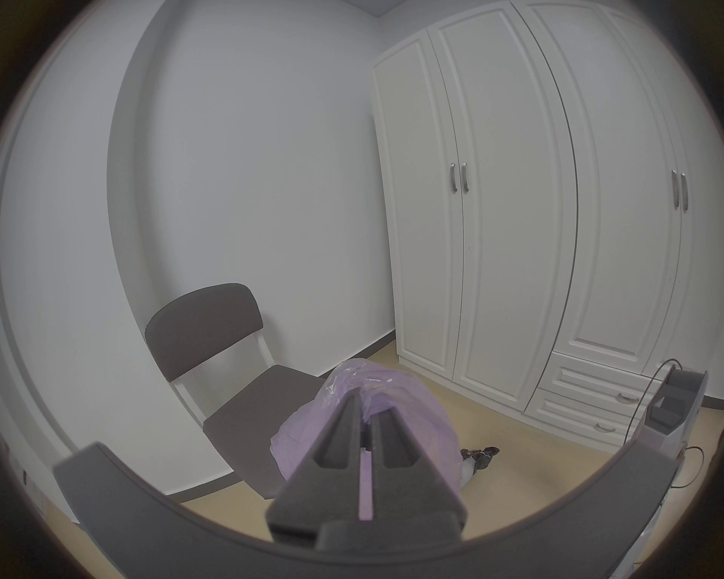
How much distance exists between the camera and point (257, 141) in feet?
2.189

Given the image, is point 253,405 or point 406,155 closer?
point 253,405

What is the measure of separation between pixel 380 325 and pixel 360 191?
2.982 ft

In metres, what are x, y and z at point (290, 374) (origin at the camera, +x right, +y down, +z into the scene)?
(-0.258, 0.308, 0.660)

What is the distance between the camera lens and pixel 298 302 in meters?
0.963

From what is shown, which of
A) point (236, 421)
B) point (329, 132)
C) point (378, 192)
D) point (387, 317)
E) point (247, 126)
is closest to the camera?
point (236, 421)

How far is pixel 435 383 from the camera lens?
1.049 m

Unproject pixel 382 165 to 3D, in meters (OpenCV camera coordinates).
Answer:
(0.105, -0.615, 0.854)

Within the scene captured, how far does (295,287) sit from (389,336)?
85.2cm

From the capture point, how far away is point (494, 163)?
0.508 metres

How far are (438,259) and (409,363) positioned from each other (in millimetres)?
708

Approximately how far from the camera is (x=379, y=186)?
1.158 metres

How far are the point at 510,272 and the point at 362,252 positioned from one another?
802 millimetres

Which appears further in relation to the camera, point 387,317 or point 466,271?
point 387,317

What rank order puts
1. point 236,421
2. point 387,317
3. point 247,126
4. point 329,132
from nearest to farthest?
point 236,421 < point 247,126 < point 329,132 < point 387,317

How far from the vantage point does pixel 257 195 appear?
73.5cm

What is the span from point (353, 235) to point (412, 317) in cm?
57.2

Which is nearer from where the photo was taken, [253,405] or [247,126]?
[253,405]

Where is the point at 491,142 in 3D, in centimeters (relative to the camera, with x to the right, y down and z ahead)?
(44.3, -50.4, 48.3)

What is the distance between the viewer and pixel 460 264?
2.428 feet

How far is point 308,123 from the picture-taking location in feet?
2.586

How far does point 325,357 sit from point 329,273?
504 mm

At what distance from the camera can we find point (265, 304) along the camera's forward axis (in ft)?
2.787
